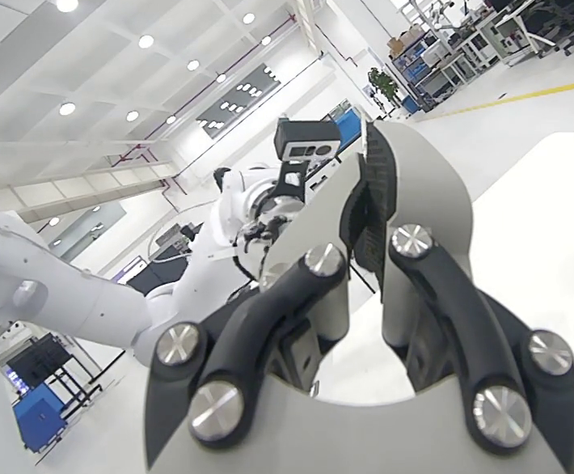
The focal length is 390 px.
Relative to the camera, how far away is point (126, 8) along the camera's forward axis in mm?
4158

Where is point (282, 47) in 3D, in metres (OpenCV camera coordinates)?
(-0.086, -3.241, 6.263)

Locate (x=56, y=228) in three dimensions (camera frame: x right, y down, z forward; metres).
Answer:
(-3.550, -0.142, 6.482)

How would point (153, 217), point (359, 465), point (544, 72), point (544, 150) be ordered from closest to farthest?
point (359, 465) < point (544, 150) < point (544, 72) < point (153, 217)

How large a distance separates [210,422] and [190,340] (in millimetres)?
23

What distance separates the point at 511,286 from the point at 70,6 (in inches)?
178.12

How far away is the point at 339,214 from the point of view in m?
0.11

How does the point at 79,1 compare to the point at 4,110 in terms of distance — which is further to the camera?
the point at 4,110

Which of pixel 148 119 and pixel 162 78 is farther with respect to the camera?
pixel 148 119

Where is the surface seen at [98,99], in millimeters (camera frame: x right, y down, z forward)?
(-2589, -1868, 5339)

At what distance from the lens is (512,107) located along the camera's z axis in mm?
3333

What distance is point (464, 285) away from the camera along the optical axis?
0.08m

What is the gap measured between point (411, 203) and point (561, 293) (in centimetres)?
39.4

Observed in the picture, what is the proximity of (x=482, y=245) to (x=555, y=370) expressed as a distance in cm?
58.4

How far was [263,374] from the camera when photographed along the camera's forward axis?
0.07m

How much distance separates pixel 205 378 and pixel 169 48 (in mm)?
6094

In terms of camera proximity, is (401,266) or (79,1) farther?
(79,1)

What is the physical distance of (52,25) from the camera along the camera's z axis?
3738 mm

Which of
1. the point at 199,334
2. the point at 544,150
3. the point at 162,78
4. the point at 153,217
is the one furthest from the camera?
the point at 153,217

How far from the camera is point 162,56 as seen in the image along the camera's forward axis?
210.19 inches

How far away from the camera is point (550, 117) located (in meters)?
2.48

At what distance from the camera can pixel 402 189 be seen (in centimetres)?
10.3

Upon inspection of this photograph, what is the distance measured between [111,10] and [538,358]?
16.708ft
